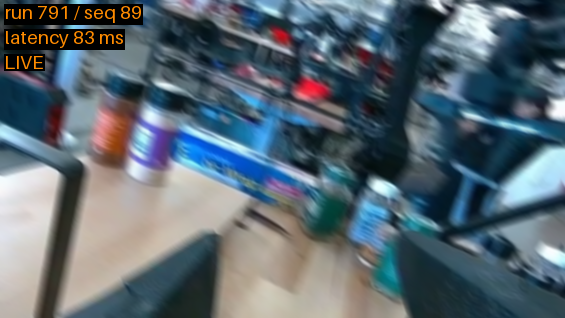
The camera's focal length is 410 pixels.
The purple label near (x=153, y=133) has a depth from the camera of 0.45 m.
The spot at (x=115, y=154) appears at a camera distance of 0.47 m.
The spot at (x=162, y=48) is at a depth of 4.08 m.
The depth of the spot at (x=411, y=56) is 0.73 m.
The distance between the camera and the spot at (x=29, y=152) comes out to 0.13 m.
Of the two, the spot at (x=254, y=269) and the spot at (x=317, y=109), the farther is the spot at (x=317, y=109).
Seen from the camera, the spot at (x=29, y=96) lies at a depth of 2.18 m.
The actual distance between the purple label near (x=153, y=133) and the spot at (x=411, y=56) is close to 0.48 m.
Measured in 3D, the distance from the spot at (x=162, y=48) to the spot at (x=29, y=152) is 4.24 m.
